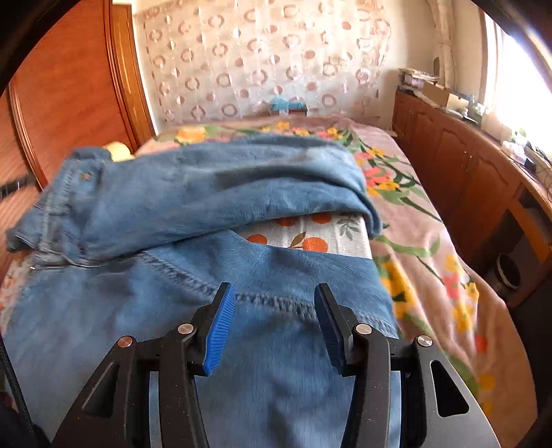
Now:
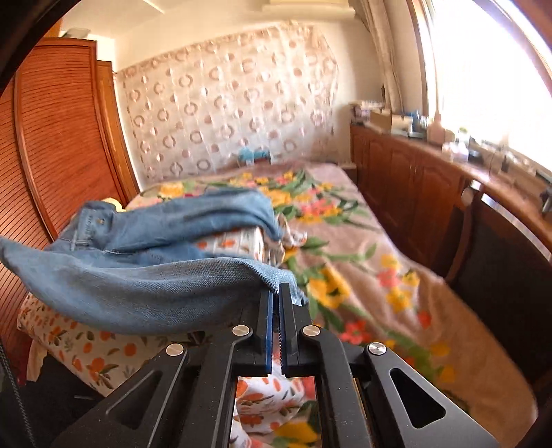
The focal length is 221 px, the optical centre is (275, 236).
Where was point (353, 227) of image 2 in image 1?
[414, 210]
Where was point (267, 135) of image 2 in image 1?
[305, 87]
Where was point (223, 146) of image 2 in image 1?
[253, 92]
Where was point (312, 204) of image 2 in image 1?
[363, 171]
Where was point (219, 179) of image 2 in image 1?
[250, 125]
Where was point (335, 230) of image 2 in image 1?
[394, 209]
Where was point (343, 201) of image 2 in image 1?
[399, 174]
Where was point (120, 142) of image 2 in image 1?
[136, 84]
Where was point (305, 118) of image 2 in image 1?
[349, 74]
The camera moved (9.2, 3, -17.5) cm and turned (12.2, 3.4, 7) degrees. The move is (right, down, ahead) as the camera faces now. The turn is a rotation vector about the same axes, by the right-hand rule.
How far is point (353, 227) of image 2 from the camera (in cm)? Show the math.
Same point in image 1: (414, 210)
Lens distortion: too large to triangulate
Depth by eye ~ 77.9 cm
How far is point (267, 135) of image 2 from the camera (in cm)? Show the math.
Same point in image 1: (305, 87)
Lens distortion: too large to triangulate
Depth by eye ~ 196.1 cm
